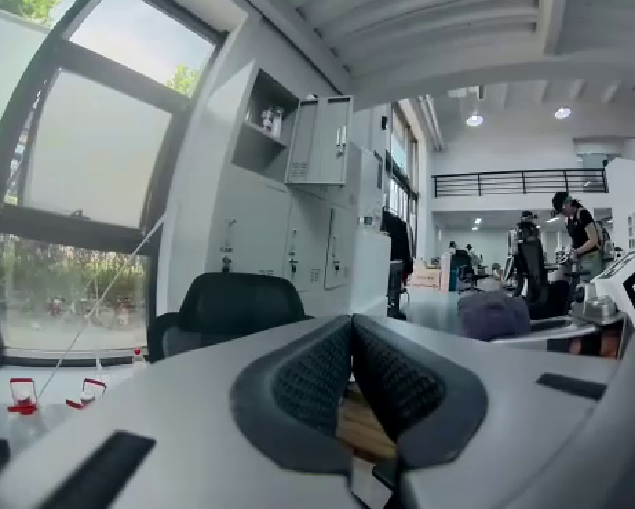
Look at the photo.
### Do you have the chair in sight? (Y/N)
Y

